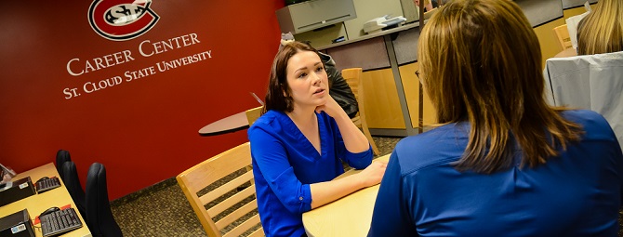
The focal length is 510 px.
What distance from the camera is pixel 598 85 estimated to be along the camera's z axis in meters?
2.27

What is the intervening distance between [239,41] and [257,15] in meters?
0.43

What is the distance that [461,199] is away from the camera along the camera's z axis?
0.91 meters

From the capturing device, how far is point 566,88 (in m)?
2.43

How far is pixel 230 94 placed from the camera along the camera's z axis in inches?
253

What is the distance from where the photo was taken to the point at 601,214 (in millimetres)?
924

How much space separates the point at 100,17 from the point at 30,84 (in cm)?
102

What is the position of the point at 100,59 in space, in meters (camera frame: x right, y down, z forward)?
(-2.31, -0.65, 5.61)

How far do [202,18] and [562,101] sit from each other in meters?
4.65

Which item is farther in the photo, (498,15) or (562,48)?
(562,48)

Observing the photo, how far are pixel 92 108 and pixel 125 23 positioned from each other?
3.37 feet

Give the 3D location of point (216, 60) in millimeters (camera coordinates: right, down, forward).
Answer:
(-1174, -710, 6293)

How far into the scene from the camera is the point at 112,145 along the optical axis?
18.7 ft

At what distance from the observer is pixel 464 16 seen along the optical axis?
92cm

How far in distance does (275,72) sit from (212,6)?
15.1 feet

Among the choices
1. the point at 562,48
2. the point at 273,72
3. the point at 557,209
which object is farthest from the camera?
the point at 562,48

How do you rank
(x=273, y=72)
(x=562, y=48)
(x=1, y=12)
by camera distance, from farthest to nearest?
(x=1, y=12), (x=562, y=48), (x=273, y=72)

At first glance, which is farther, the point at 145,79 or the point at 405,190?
the point at 145,79

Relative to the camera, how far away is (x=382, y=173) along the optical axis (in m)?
1.76

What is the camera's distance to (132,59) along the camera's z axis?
19.0ft

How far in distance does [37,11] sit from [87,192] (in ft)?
10.9

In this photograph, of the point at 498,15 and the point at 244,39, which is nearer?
the point at 498,15

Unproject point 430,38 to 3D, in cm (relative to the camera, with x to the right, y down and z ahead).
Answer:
(22, -15, 96)
